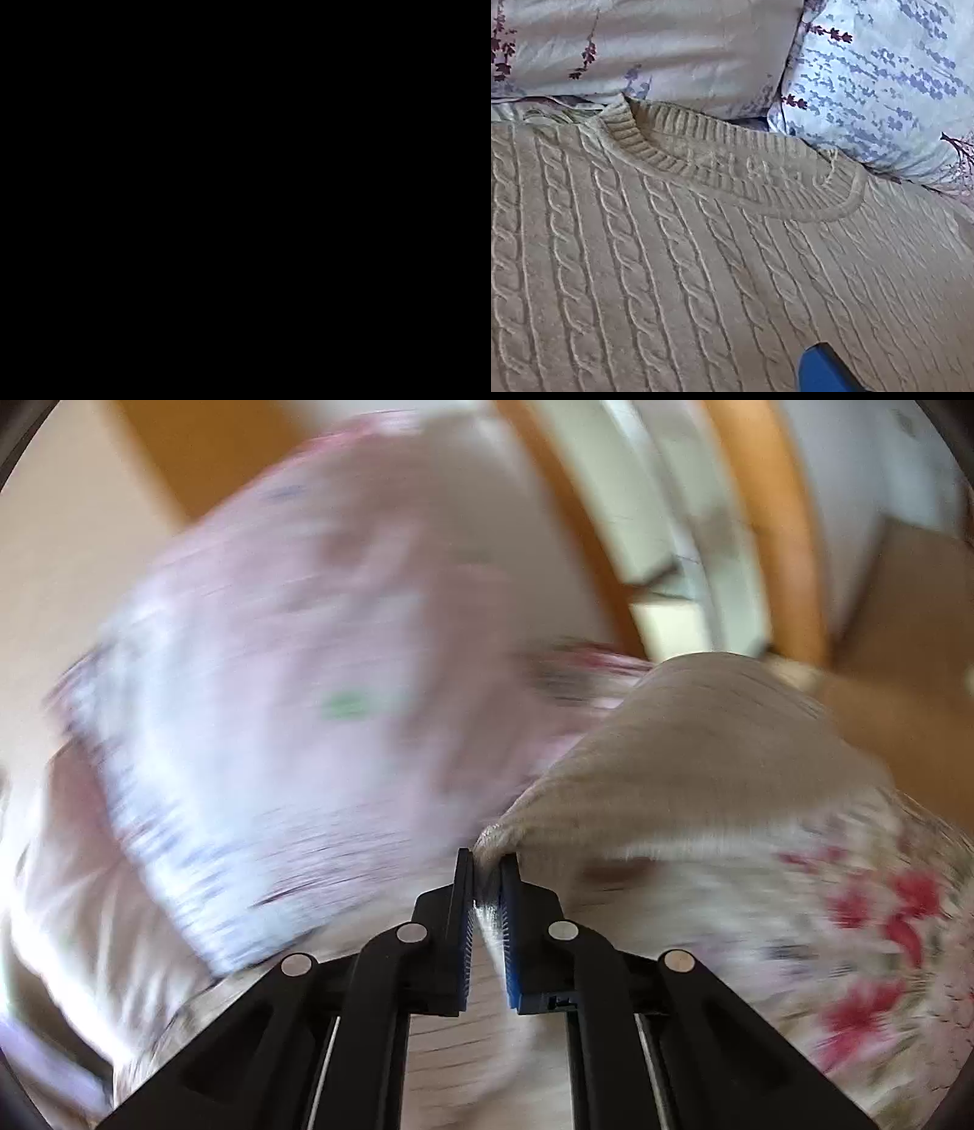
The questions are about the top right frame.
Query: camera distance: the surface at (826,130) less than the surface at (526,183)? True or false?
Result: false
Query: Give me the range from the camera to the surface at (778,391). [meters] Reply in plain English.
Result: I'd estimate 0.187 m.
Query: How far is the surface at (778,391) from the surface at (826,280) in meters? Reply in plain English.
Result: 0.091 m
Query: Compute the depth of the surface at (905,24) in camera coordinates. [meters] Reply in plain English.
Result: The surface at (905,24) sits about 0.353 m away.
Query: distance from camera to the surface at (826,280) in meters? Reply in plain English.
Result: 0.262 m from the camera.
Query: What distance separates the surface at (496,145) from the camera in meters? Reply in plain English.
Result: About 0.231 m.
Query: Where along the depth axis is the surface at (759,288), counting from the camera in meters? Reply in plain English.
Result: Depth: 0.233 m.
